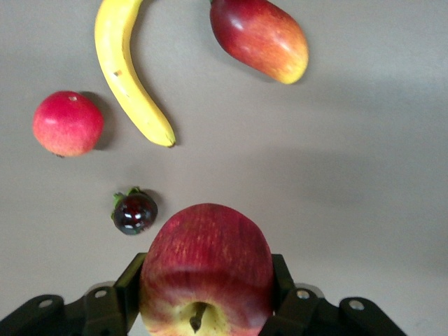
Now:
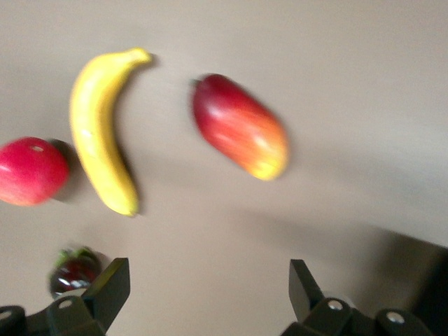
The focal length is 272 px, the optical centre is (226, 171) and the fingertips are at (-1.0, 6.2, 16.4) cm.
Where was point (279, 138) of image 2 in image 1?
[302, 39]
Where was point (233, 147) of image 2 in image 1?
[260, 55]
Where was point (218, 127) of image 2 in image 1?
[243, 39]
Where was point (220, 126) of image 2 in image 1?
[245, 37]
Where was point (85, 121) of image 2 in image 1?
[111, 61]
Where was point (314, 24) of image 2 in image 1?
out of view
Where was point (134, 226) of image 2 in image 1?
[174, 157]
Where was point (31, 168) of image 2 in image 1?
[74, 117]
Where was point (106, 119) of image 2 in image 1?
[128, 57]
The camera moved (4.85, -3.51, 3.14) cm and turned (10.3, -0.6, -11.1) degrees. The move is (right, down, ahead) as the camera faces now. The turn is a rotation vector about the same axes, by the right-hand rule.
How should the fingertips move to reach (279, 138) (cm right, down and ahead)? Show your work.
Match in image 1: (302, 39)
Lens distortion: small
Corrected for the turn = (302, 39) rotated by (-10.3, 0.6, 11.1) degrees = (318, 110)
Shift in x = 318 - 279 = 39 px
Pixels from centre = 318 - 226 = 92 px
Depth = (focal length * move right - pixels from centre * move ahead) / shift = (272 * 4.85 - 92 * 3.14) / 39 = (1319.2 - 288.88) / 39 = 1030.32 / 39 = 26.4 cm
Right of the camera = (x - centre x) * depth / focal length = (279 - 226) * 26.4 / 272 = 5.1 cm
Down from the camera = (y - centre y) * depth / focal length = (138 - 171) * 26.4 / 272 = -3.2 cm
Offset = (right, down, depth) - fingertips = (5.1, -3.2, 26.4) - (-1.0, 6.2, 16.4) = (6.1, -9.4, 10.0) cm
Between the fingers? no
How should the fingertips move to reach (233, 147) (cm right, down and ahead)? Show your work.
Match in image 1: (260, 55)
Lens distortion: small
Corrected for the turn = (260, 55) rotated by (-10.3, 0.6, 11.1) degrees = (277, 117)
Shift in x = 277 - 233 = 44 px
Pixels from centre = 277 - 226 = 51 px
Depth = (focal length * move right - pixels from centre * move ahead) / shift = (272 * 4.85 - 51 * 3.14) / 44 = (1319.2 - 160.14) / 44 = 1159.06 / 44 = 26.3 cm
Right of the camera = (x - centre x) * depth / focal length = (233 - 226) * 26.3 / 272 = 0.7 cm
Down from the camera = (y - centre y) * depth / focal length = (147 - 171) * 26.3 / 272 = -2.3 cm
Offset = (right, down, depth) - fingertips = (0.7, -2.3, 26.3) - (-1.0, 6.2, 16.4) = (1.7, -8.5, 9.9) cm
Between the fingers? no
